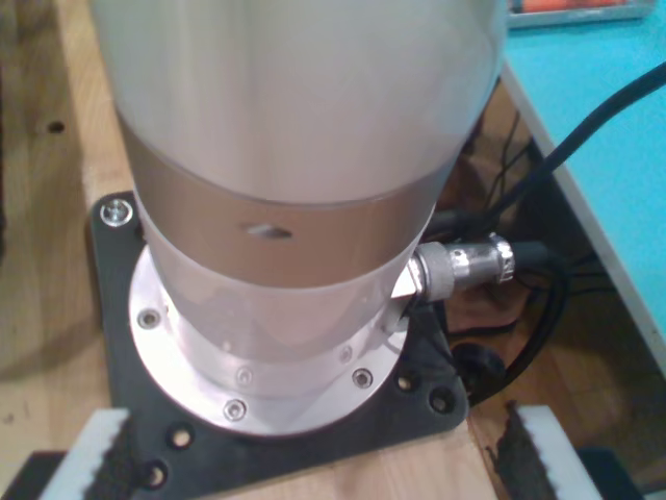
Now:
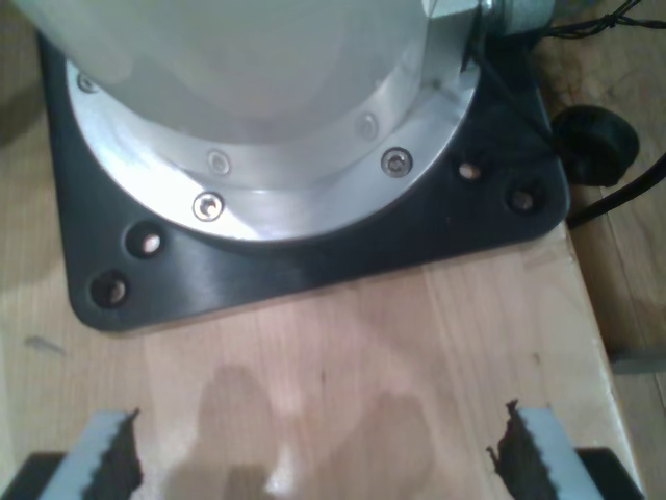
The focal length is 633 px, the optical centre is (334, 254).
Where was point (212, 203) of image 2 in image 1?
[237, 407]
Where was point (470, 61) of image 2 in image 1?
[405, 316]
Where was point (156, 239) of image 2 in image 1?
[185, 434]
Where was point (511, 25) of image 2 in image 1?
[430, 297]
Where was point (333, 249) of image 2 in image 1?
[317, 439]
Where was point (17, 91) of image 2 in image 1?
[74, 322]
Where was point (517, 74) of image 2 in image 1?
[429, 321]
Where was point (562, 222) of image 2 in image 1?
[465, 419]
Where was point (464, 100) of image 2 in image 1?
[401, 338]
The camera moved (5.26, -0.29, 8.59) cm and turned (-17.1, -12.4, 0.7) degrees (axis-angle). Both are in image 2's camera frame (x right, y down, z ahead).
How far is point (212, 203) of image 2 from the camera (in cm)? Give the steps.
In image 1: (237, 407)
Lens distortion: small
Corrected for the turn = (237, 407) rotated by (17.1, 12.4, -0.7) degrees = (377, 214)
Disparity in x = 377 - 212 = 165 px
Pixels from centre = 377 - 334 = 43 px
Depth = (focal length * move right - pixels from centre * move ahead) / disparity = (633 * 5.26 - 43 * 8.59) / 165 = (3329.58 - 369.37) / 165 = 2960.21 / 165 = 17.9 cm
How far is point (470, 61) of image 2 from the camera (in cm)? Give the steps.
In image 1: (405, 316)
Lens distortion: small
Corrected for the turn = (405, 316) rotated by (17.1, 12.4, -0.7) degrees = (553, 121)
Disparity in x = 553 - 470 = 83 px
Pixels from centre = 553 - 334 = 219 px
Depth = (focal length * move right - pixels from centre * move ahead) / disparity = (633 * 5.26 - 219 * 8.59) / 83 = (3329.58 - 1881.21) / 83 = 1448.37 / 83 = 17.5 cm
